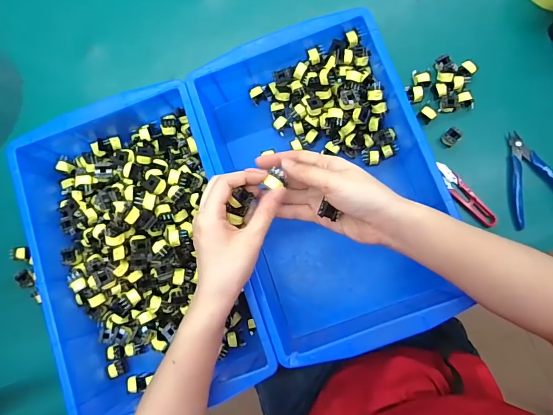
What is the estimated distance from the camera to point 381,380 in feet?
1.618

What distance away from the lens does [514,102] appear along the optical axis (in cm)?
52.2

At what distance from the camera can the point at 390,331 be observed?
0.393 m

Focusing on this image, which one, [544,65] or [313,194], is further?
[544,65]

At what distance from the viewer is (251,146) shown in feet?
1.690

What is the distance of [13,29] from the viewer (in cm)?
56.5

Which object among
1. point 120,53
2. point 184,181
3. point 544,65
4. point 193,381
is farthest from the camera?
point 120,53

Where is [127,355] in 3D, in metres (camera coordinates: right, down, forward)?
(-0.184, 0.184, 0.475)

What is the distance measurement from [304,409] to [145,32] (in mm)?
614

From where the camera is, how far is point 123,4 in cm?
60.4

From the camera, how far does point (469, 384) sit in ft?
1.614

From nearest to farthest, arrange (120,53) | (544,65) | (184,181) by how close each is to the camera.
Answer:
(184,181), (544,65), (120,53)

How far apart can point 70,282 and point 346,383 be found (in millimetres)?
376

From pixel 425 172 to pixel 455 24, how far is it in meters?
0.284

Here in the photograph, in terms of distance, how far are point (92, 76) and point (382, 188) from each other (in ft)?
1.501

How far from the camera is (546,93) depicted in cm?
49.9

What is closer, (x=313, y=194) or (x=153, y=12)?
(x=313, y=194)

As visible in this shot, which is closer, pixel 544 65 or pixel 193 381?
pixel 193 381

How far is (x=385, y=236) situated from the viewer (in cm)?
34.4

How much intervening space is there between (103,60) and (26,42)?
118mm

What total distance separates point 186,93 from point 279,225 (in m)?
0.196

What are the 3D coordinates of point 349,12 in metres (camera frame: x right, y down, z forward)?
(0.085, -0.226, 0.434)

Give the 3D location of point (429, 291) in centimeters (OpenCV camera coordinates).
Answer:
(18.9, 10.3, 46.2)
